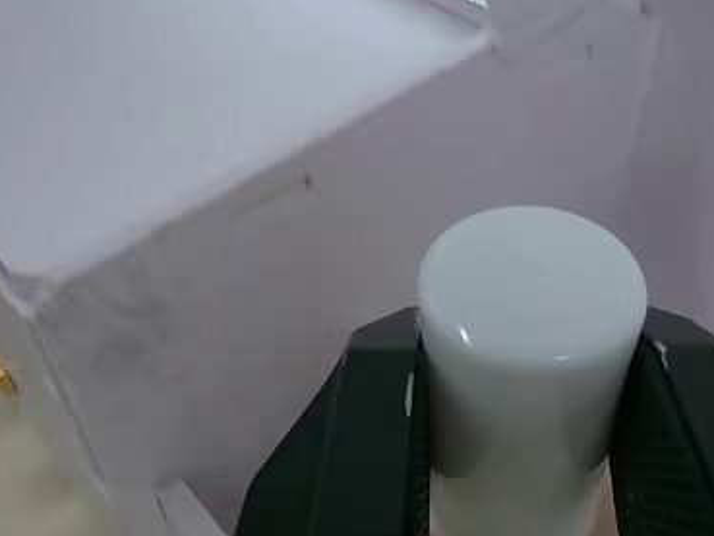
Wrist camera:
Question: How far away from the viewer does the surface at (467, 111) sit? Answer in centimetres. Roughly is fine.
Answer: Its depth is about 17 centimetres.

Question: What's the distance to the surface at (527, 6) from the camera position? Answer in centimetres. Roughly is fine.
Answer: About 17 centimetres.

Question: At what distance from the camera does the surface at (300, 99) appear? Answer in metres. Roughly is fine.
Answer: Around 0.17 metres.

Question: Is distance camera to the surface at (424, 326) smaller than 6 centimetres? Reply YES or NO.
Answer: NO.

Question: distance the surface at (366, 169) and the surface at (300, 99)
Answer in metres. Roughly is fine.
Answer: Around 0.02 metres, point to point.

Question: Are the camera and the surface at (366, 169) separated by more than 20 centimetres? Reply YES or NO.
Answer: NO.

